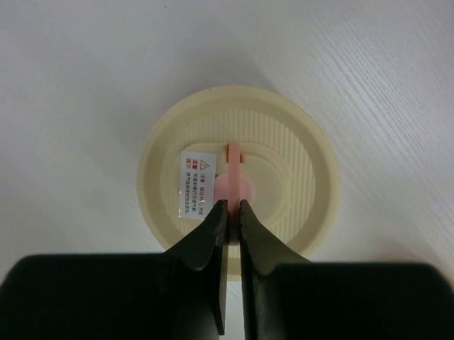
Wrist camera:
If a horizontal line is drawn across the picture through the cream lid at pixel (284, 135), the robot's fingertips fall below it.
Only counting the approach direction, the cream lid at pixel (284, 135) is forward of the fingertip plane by 4.0 cm.
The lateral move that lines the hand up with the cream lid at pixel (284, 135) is 3.0 cm to the right.
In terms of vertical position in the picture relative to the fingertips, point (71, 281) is further down.
